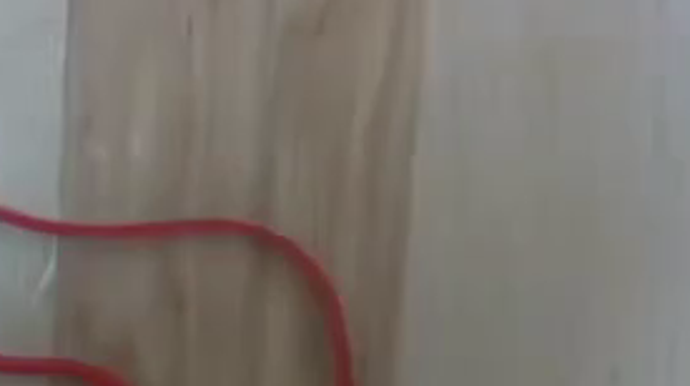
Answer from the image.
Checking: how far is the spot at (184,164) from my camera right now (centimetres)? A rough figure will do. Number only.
10
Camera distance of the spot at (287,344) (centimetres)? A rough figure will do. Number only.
11
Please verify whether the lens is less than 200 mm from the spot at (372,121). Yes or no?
Yes
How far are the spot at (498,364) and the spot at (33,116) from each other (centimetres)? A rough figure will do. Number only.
7
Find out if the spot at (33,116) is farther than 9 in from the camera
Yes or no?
No
